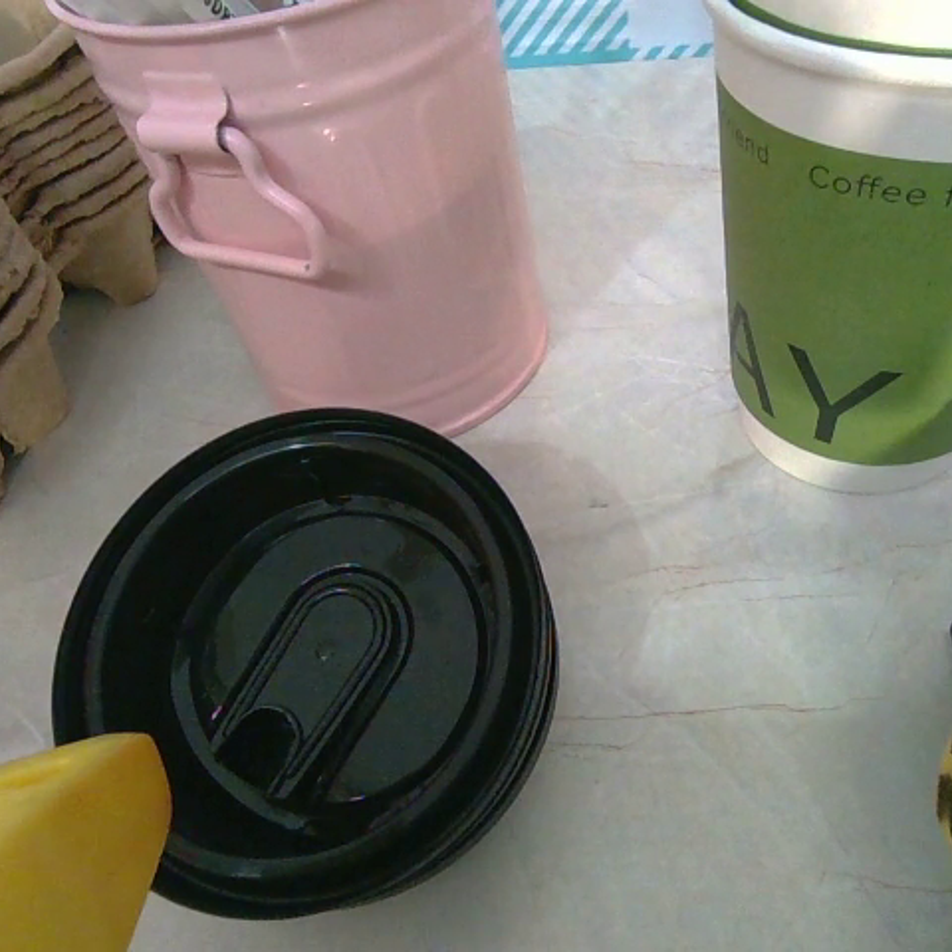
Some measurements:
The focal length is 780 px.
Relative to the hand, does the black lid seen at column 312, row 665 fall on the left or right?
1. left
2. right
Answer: 1.
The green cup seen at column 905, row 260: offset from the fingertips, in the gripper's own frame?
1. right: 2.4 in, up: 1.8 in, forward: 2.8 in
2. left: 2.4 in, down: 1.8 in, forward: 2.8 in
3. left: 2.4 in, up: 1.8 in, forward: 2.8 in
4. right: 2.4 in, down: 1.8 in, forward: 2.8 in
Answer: 1.
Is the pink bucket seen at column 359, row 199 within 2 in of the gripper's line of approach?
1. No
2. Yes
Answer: 1.
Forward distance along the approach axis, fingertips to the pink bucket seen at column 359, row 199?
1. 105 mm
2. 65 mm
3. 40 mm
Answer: 1.
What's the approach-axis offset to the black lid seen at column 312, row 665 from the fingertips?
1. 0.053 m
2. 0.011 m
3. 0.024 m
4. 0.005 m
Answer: 1.
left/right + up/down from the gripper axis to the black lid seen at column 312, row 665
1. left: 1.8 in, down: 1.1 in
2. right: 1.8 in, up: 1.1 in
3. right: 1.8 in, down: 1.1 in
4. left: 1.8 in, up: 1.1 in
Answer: 1.
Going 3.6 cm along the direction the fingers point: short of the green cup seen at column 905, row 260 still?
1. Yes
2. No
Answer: 1.
